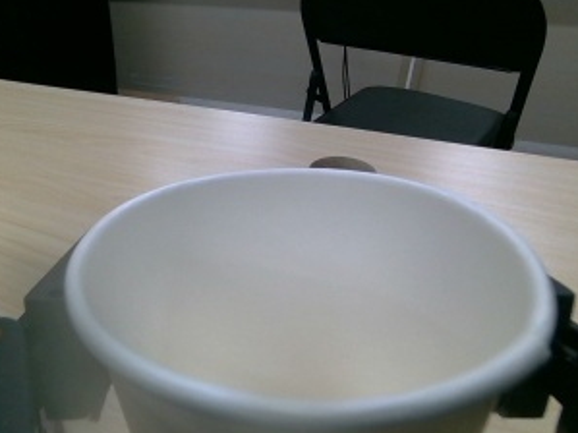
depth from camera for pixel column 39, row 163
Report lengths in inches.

12.2 inches.

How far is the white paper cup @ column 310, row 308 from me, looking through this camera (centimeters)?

10.6 centimeters.

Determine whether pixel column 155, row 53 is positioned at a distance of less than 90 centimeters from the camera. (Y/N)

N.

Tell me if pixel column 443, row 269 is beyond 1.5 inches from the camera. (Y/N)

Y.

